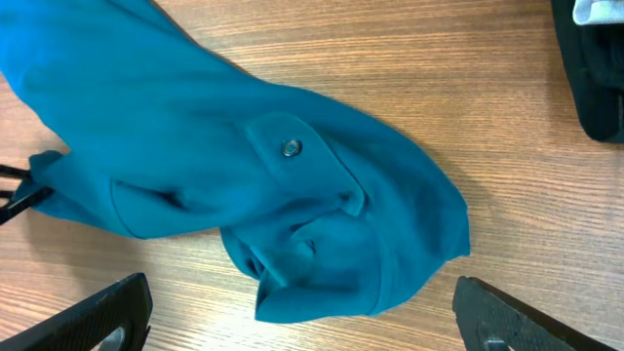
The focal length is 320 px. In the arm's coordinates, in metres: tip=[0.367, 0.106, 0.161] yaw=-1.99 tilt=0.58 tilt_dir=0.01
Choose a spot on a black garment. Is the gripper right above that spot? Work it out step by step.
Black garment: pixel (590, 43)
Spot straight below the gripper: (356, 243)
Error right in the image ~ 0.155 m
Error up in the image ~ 0.135 m
Image right, in the arm's axes = (cos(yaw), sin(yaw)) = (cos(-1.99), sin(-1.99)) = (-0.407, -0.913)
Image up, in the arm's axes = (-sin(yaw), cos(yaw)) = (0.913, -0.407)
Move = error right * image right + error up * image up = 0.155 * (-0.407, -0.913) + 0.135 * (0.913, -0.407) = (0.060, -0.196) m
Target = tip + move = (0.367, 0.106) + (0.060, -0.196) = (0.427, -0.090) m
Distance to move = sqrt(0.060**2 + (-0.196)**2) = 0.205 m
Lined up (within 0.02 m)? 0.205 >= 0.02, so no
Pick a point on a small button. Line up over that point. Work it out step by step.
Small button: pixel (291, 146)
Spot straight below the gripper: (356, 243)
Error right in the image ~ -0.030 m
Error up in the image ~ 0.058 m
Image right, in the arm's axes = (cos(yaw), sin(yaw)) = (cos(-1.99), sin(-1.99)) = (-0.407, -0.913)
Image up, in the arm's axes = (-sin(yaw), cos(yaw)) = (0.913, -0.407)
Move = error right * image right + error up * image up = -0.030 * (-0.407, -0.913) + 0.058 * (0.913, -0.407) = (0.065, 0.004) m
Target = tip + move = (0.367, 0.106) + (0.065, 0.004) = (0.432, 0.110) m
Distance to move = sqrt(0.065**2 + 0.004**2) = 0.065 m
Lined up before the move (within 0.02 m)? 0.065 >= 0.02, so no
